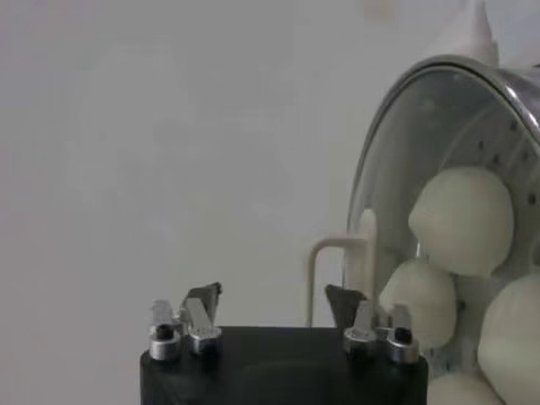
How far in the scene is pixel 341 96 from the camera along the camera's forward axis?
547 mm

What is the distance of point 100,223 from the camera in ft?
1.82

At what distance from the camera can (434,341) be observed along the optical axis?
288 mm

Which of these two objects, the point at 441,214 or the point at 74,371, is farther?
the point at 74,371

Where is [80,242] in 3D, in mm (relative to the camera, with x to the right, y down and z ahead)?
(-296, 63, 554)

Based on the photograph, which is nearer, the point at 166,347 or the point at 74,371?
the point at 166,347

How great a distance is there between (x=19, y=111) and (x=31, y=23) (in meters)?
0.14

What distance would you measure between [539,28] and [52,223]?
710 mm

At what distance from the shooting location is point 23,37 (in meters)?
0.56

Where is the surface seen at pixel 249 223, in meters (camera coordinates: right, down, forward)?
(-0.032, 0.033, 0.550)

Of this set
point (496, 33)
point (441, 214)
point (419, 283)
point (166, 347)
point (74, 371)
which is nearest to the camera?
point (166, 347)

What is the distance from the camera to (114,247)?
55.4cm

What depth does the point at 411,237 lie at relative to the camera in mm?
323

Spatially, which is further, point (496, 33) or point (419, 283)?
point (496, 33)

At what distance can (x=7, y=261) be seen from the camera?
551 mm

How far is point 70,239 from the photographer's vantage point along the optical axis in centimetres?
55.4

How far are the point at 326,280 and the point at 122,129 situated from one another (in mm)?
392

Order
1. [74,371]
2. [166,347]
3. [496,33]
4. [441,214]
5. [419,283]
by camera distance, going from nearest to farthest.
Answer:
[166,347]
[441,214]
[419,283]
[496,33]
[74,371]

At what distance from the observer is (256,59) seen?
554 mm

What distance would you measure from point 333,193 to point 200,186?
202 mm

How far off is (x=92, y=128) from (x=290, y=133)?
1.020 ft

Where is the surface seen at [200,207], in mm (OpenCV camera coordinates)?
(-107, 8, 552)

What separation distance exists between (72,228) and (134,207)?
10.5cm
